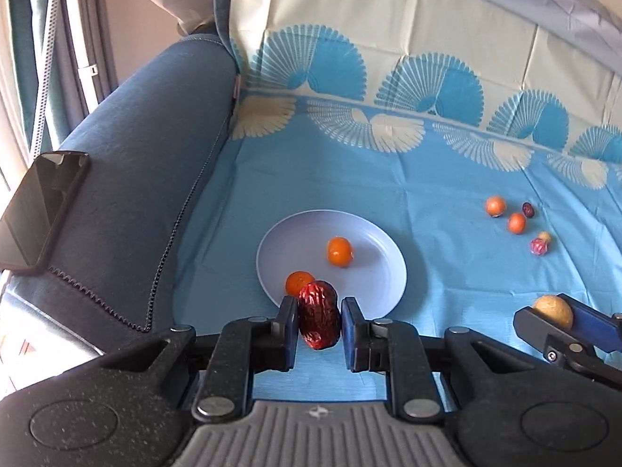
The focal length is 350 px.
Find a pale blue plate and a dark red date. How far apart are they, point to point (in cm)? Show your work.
Pale blue plate: pixel (293, 244), depth ≈ 48.9 cm
Dark red date: pixel (319, 322), depth ≈ 13.4 cm
Gap in the image plane ≈ 3.9 cm
Depth gap = 48.9 - 13.4 = 35.5 cm
Total distance = √(gap in the image plane² + depth gap²) = √(3.9² + 35.5²) = 35.7 cm
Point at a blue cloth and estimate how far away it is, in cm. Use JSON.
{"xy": [296, 152], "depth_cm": 66.3}
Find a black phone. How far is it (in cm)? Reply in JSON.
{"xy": [27, 208], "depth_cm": 25.9}
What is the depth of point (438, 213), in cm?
58.7
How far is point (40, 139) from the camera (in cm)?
57.7
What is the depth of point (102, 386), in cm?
5.9
